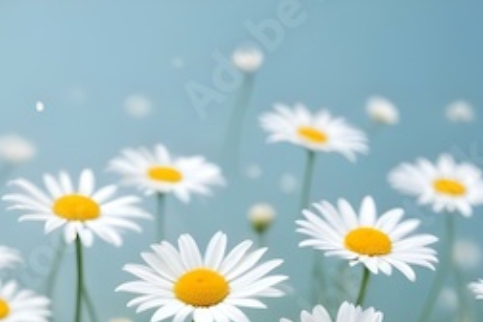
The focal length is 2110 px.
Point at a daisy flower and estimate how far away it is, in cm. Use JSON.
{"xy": [202, 282], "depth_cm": 62.7}
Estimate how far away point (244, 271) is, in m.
0.633
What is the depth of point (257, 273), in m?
0.628
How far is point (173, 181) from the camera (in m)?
0.761
